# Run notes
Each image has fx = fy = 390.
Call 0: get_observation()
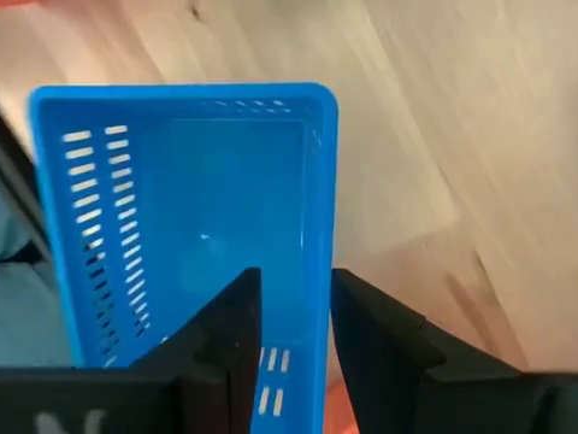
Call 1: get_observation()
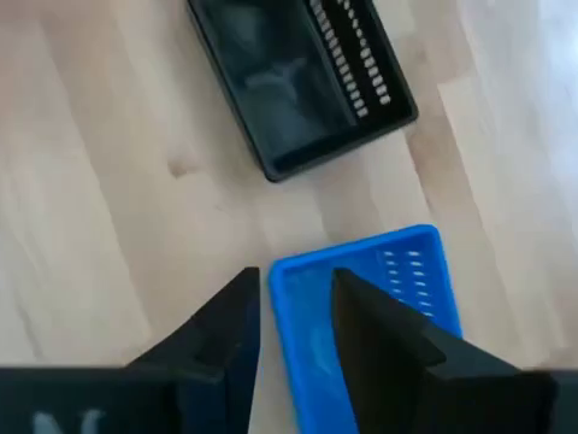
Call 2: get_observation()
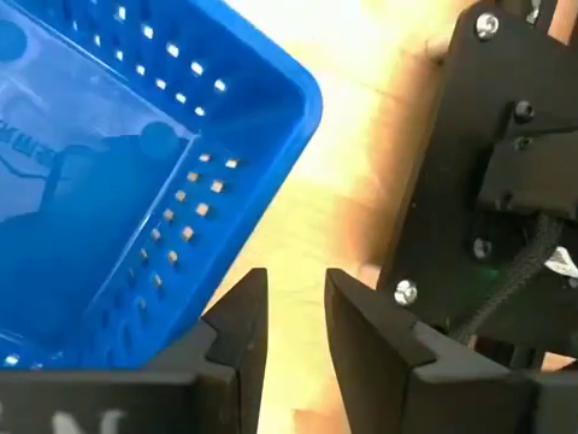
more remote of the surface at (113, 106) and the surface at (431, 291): The surface at (431, 291).
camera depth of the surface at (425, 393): 5.7 cm.
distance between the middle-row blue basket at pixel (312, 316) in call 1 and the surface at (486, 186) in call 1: 19.3 cm.
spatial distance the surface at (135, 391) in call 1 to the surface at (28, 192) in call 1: 25.5 cm.
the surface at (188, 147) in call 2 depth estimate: 13.9 cm.
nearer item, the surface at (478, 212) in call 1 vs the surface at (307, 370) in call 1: The surface at (307, 370) in call 1.
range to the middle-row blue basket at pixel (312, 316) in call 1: 28.8 cm.
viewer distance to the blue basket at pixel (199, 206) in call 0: 20.1 cm.
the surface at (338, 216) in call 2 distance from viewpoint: 16.6 cm.
